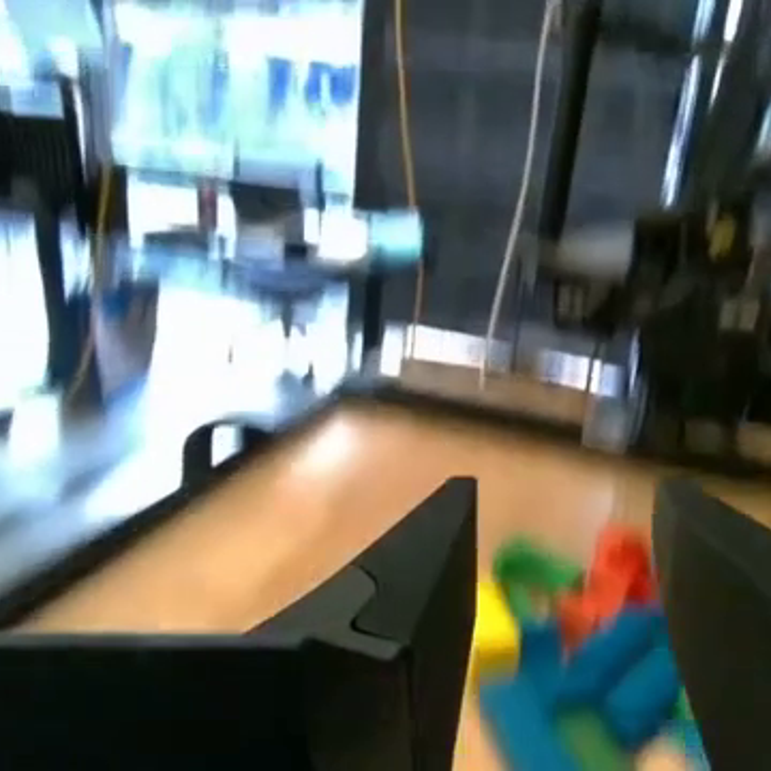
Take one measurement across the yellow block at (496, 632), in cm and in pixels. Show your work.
Physical size ≈ 5.4 cm
Opposite edges: (492, 677), (501, 594)
Size in the image = √((501 − 492)² + (677 − 594)²) = 83 px
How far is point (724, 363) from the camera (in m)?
0.682
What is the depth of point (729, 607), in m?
0.078
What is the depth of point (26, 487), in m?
2.307
